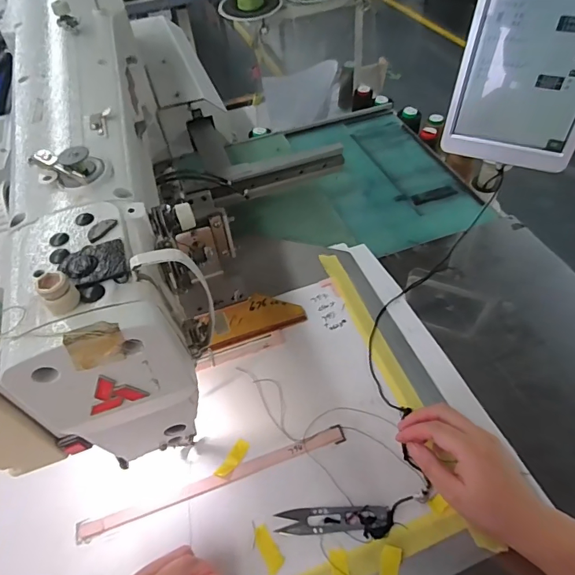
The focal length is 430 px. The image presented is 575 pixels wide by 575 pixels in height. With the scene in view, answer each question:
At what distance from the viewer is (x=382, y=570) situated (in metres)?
0.376

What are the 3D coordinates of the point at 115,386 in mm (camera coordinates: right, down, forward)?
(-110, 63, 273)

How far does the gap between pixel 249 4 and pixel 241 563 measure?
87.8 centimetres

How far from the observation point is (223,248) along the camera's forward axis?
55.9cm

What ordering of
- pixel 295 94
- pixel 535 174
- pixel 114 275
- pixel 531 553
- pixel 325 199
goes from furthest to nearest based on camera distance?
pixel 535 174 → pixel 295 94 → pixel 325 199 → pixel 531 553 → pixel 114 275

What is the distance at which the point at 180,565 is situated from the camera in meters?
0.344

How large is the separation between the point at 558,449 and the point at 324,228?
39.7cm

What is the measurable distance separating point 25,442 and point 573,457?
1.602 feet

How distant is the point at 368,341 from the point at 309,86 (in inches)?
25.77

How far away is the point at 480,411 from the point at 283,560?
0.247 meters

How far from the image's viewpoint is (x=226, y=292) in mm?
561

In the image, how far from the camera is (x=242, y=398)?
48.5 centimetres

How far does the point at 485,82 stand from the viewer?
0.501 m

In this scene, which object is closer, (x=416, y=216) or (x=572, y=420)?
(x=572, y=420)

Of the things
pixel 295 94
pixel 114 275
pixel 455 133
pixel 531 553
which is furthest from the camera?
pixel 295 94

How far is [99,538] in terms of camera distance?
1.329 feet

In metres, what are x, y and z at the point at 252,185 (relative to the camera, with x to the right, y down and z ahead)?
(-0.054, -0.159, 0.664)

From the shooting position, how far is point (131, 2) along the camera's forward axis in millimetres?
1864

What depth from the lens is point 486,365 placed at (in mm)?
502

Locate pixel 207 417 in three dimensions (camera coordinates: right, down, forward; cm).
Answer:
(-8.9, 14.4, 47.3)

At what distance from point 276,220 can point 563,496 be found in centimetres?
47.9

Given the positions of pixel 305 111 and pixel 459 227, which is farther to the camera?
pixel 305 111

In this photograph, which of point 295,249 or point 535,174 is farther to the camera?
point 535,174
